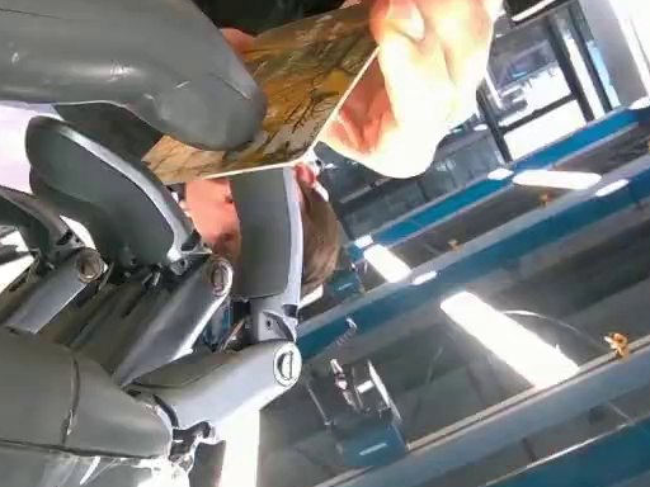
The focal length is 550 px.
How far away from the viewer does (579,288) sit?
13.290 ft

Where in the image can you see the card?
[272,97]

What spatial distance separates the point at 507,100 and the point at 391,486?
3.978m

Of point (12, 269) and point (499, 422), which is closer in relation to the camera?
point (12, 269)

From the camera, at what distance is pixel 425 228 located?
5.144 metres

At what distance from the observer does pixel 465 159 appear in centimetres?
547.7

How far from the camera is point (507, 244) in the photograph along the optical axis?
14.577 ft

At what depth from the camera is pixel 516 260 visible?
4.512 meters

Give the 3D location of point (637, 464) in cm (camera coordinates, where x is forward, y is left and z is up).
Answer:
(223.1, -117.4, -84.1)

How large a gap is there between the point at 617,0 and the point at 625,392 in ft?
12.730

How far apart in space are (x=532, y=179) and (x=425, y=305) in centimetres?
161.8

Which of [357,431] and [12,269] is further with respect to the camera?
[357,431]

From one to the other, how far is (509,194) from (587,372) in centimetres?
285.9

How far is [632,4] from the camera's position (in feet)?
16.592

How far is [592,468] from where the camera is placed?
2.214m

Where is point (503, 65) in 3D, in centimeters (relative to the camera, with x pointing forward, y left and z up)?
(526.0, -160.5, 163.1)

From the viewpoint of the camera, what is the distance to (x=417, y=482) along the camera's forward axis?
8.169 feet

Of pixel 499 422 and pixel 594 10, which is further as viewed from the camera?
pixel 594 10
